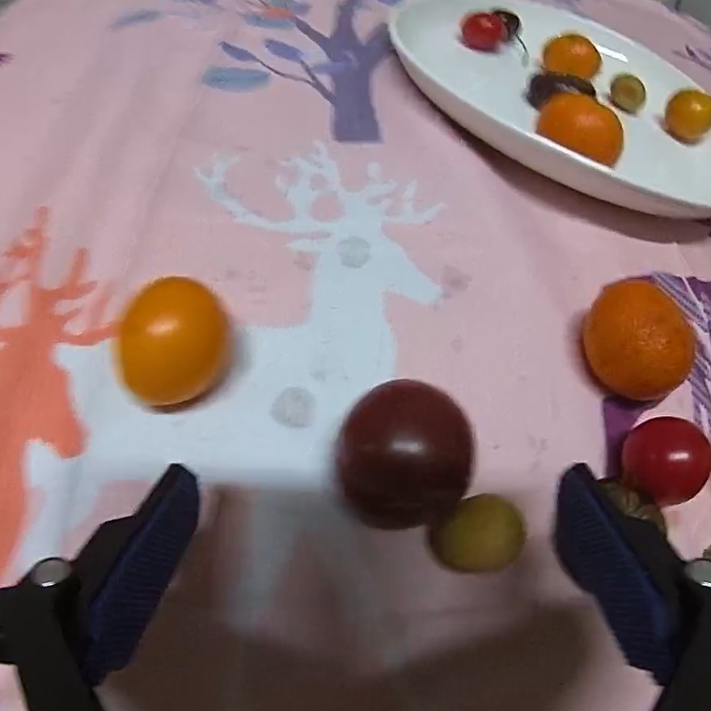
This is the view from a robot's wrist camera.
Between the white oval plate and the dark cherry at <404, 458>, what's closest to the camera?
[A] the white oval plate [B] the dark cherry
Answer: [B]
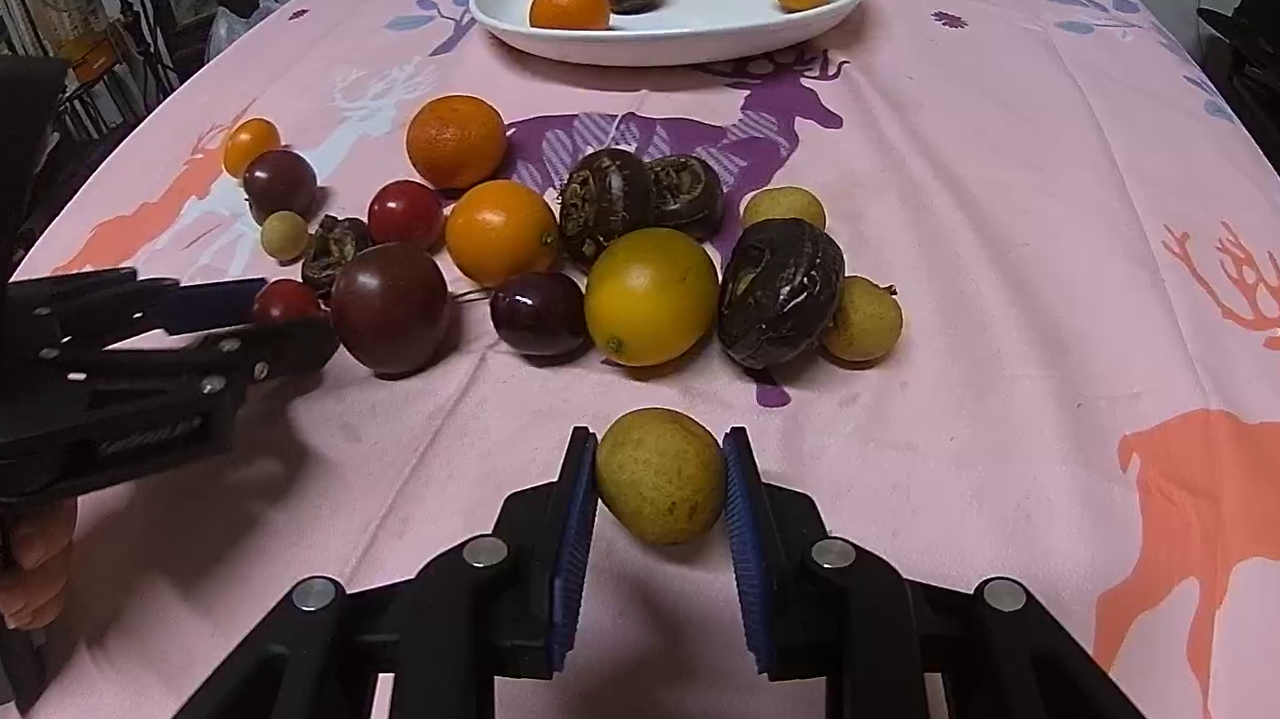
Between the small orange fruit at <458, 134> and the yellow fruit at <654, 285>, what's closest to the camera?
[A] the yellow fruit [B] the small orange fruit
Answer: [A]
